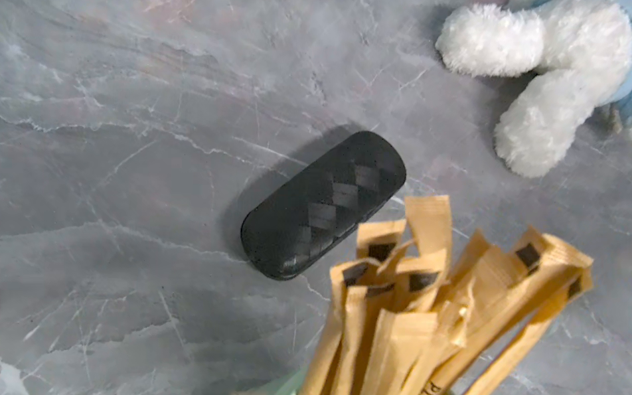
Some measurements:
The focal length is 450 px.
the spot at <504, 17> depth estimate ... 19.1 inches.
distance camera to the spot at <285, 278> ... 12.9 inches.
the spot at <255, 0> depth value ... 17.9 inches.
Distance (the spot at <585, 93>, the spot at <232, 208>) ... 14.5 inches.
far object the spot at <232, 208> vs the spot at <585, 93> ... The spot at <585, 93>.
